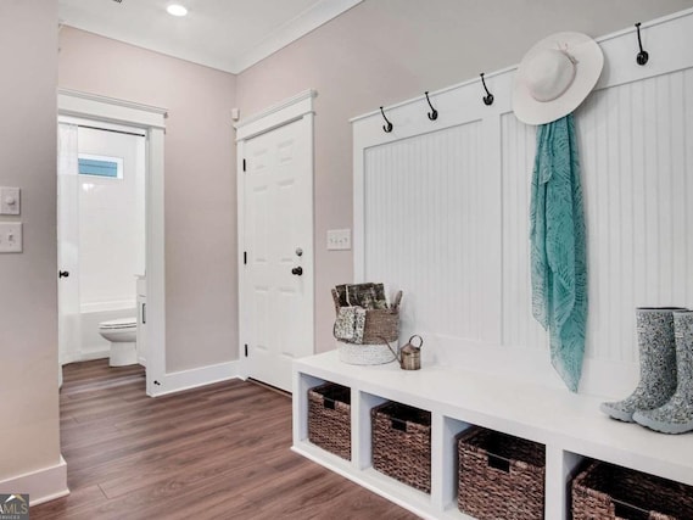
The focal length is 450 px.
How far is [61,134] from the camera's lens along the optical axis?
4046 mm

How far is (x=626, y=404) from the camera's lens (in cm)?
145

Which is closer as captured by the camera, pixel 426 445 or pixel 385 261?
pixel 426 445

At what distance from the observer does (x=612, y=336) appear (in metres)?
1.67

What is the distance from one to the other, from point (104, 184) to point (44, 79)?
3237 mm

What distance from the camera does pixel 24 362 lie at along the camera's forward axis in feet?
5.87

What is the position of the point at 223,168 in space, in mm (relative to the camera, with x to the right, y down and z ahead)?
(-982, -729, 3570)

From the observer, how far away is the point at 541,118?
1.79m

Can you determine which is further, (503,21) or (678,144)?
(503,21)

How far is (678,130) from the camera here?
5.01 feet

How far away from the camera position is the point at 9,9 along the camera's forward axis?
1.74m

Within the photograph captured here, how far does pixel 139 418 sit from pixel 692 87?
312 centimetres

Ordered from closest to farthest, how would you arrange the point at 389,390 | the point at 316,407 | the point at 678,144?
the point at 678,144, the point at 389,390, the point at 316,407

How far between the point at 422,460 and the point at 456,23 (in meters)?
1.96

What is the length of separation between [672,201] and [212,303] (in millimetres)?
2981

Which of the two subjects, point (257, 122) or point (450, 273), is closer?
point (450, 273)

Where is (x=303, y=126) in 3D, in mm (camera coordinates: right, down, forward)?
(-284, -891, 2981)

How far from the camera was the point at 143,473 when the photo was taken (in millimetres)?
2032

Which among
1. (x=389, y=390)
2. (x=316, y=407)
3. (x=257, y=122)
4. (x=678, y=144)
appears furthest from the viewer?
(x=257, y=122)

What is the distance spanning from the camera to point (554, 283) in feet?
5.63

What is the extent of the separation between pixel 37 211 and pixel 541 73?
2074 millimetres

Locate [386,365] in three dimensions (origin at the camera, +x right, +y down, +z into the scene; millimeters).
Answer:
(193, 510, 2165)

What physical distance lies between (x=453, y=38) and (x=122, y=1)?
79.3 inches
